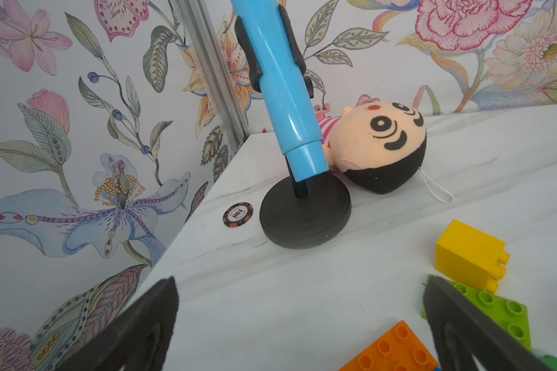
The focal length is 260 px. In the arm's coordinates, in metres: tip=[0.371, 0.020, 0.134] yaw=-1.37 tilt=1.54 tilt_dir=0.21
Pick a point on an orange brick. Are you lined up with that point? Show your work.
Orange brick: at (386, 357)
Where the gripper would land, going straight down: below the picture
Error right in the picture ≈ 0.033 m
Error up in the picture ≈ 0.028 m
Picture right, in the arm's axes = (cos(yaw), sin(yaw)) = (cos(-1.37), sin(-1.37)) = (0.199, -0.980)
Picture up, in the arm's axes = (-sin(yaw), cos(yaw)) = (0.980, 0.199)
Move = error right × picture right + error up × picture up = 0.033 × (0.199, -0.980) + 0.028 × (0.980, 0.199) = (0.034, -0.027) m
New position = tip + move = (0.371, 0.020) + (0.034, -0.027) = (0.405, -0.007) m
Length of the move = √(0.034² + (-0.027)²) = 0.043 m
Lined up (within 0.02 m)? 0.043 ≥ 0.02, so no
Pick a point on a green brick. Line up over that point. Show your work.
Green brick: at (495, 309)
Where the gripper would land, going straight down: below the picture
Error right in the picture ≈ 0.115 m
Error up in the picture ≈ 0.047 m
Picture right, in the arm's axes = (cos(yaw), sin(yaw)) = (cos(-1.37), sin(-1.37)) = (0.199, -0.980)
Picture up, in the arm's axes = (-sin(yaw), cos(yaw)) = (0.980, 0.199)
Move = error right × picture right + error up × picture up = 0.115 × (0.199, -0.980) + 0.047 × (0.980, 0.199) = (0.069, -0.103) m
New position = tip + move = (0.371, 0.020) + (0.069, -0.103) = (0.440, -0.083) m
Length of the move = √(0.069² + (-0.103)²) = 0.124 m
Already lined up (within 0.02 m)? 0.124 ≥ 0.02, so no
